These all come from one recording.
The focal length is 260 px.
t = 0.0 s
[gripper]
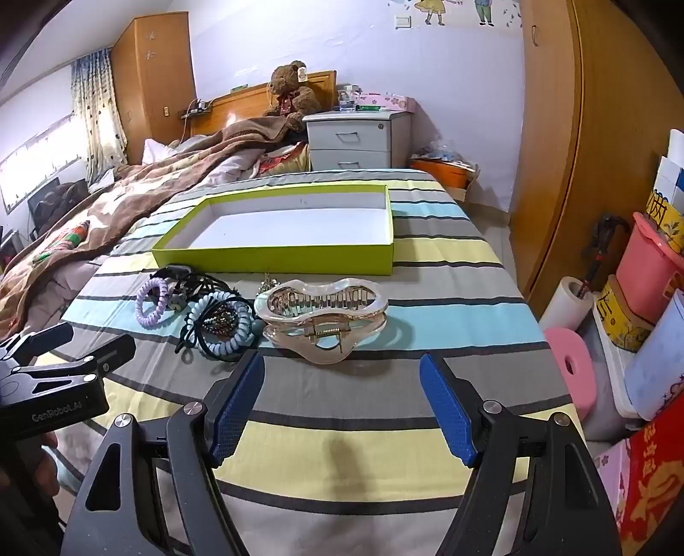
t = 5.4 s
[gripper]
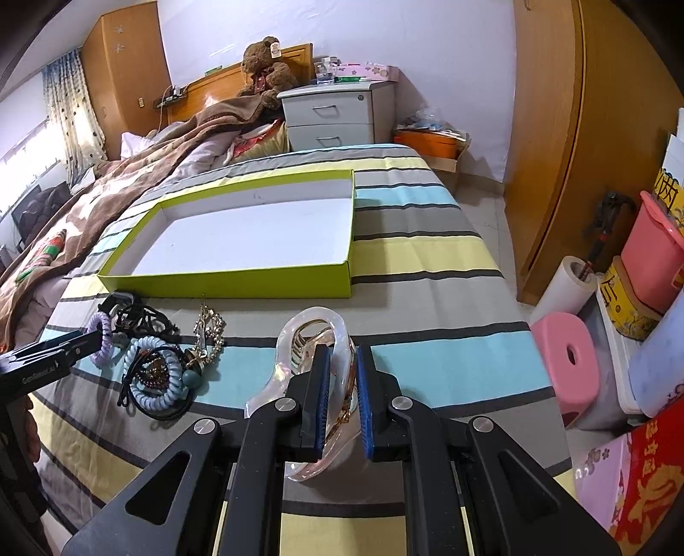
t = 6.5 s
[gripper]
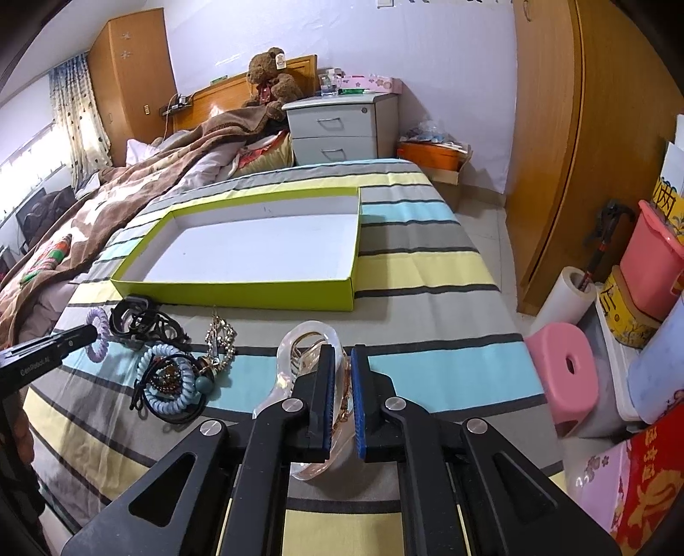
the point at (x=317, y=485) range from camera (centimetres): 11.3
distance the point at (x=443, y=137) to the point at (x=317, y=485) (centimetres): 141.0
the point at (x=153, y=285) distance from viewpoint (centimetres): 20.3
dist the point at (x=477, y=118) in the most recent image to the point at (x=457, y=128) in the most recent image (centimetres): 13.1
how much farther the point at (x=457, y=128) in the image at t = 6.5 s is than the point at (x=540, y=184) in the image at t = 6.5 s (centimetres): 50.6
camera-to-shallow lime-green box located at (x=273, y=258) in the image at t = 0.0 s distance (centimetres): 24.2
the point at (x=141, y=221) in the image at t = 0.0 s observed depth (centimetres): 57.7
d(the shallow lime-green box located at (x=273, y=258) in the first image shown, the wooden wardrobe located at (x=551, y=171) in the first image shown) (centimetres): 81.6
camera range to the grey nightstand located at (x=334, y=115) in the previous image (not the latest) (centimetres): 87.8
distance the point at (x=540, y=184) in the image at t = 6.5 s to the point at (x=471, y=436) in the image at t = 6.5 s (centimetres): 84.7
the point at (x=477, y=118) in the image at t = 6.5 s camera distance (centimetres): 100.1
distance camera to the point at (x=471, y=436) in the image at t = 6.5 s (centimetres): 6.2
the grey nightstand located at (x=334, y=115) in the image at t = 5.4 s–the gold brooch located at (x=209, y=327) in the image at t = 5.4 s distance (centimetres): 99.7
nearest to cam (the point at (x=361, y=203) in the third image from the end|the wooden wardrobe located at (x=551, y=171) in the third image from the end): point at (x=361, y=203) in the third image from the end
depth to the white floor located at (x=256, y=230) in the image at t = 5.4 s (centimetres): 25.6
